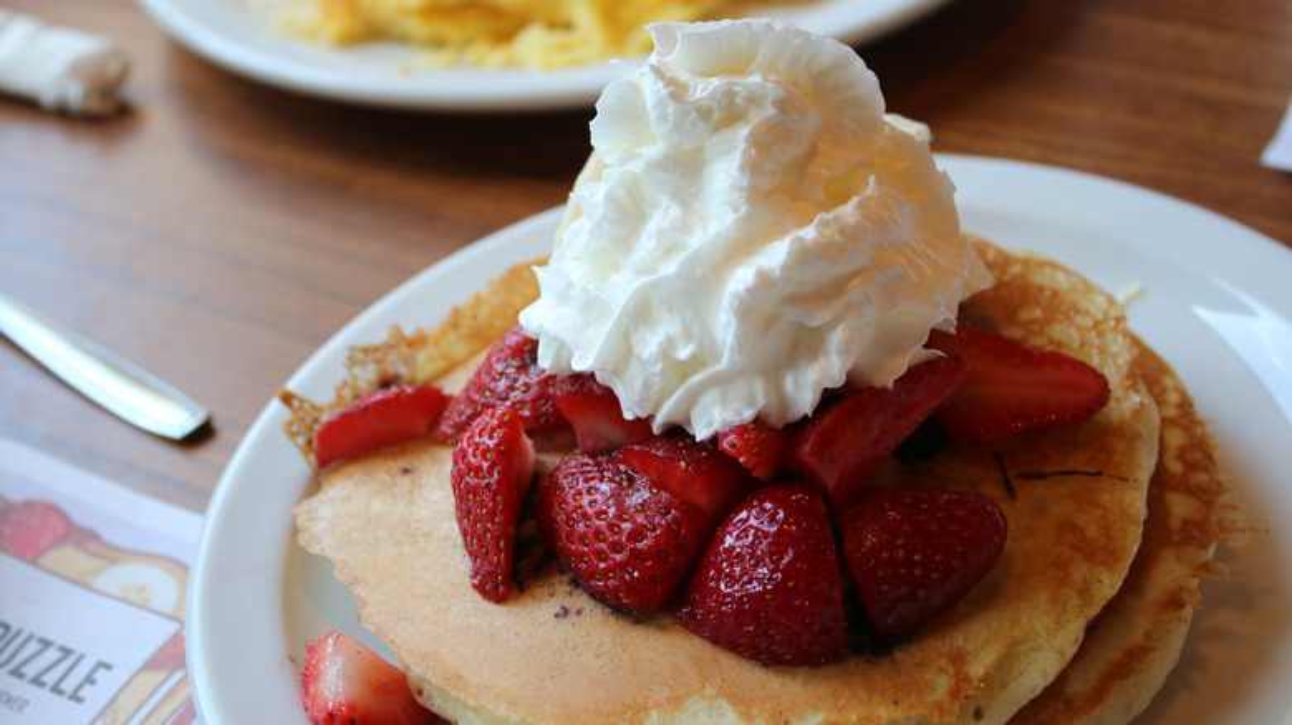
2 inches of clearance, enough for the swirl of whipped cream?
No.
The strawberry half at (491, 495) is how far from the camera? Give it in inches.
11.0
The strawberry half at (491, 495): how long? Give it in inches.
1.3
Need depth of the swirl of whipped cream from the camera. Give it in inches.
10.4
